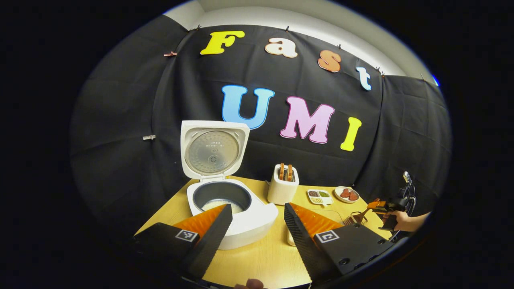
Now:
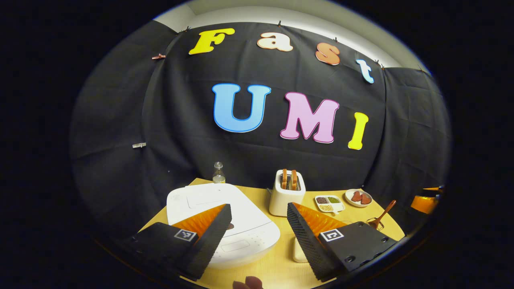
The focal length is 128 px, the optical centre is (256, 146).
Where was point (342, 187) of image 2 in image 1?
[333, 184]
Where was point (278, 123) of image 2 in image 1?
[279, 123]
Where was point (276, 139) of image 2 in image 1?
[276, 137]
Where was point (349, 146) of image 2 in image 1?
[341, 147]
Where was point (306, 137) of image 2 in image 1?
[302, 137]
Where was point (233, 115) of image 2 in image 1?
[240, 114]
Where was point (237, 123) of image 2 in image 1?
[242, 121]
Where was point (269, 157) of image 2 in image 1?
[269, 153]
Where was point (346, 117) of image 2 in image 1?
[341, 121]
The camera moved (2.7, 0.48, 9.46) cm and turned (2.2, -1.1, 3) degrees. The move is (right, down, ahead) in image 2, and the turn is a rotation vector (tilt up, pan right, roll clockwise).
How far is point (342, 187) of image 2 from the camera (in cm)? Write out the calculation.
Same point in image 1: (333, 184)
Lens distortion: too large to triangulate
Depth by eye ≈ 77.6 cm
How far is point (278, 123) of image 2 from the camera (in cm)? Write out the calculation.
Same point in image 1: (279, 123)
Lens distortion: small
With the camera's turn undone = (279, 123) rotated by (-2.2, 1.1, -3) degrees = (280, 127)
Disparity in y = 127 - 123 = 4 px, too small to triangulate
Depth by eye ≈ 67.3 cm
